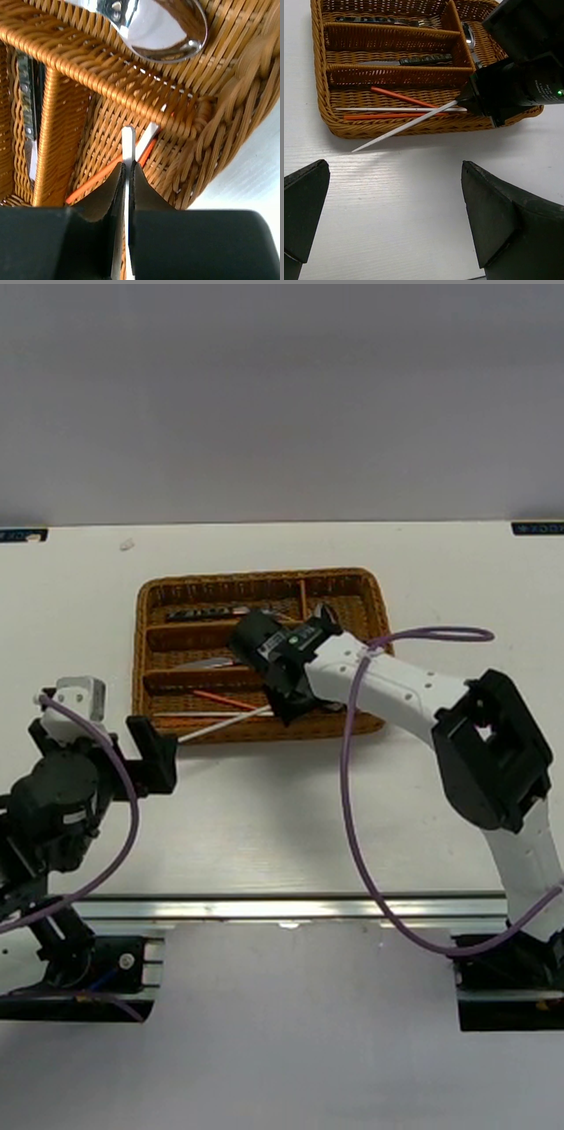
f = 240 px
How far should the end effector advance along its axis to be level with the white chopstick near x=404, y=127?
1) 5.9 inches 2) 12.8 inches
1) 5.9 inches
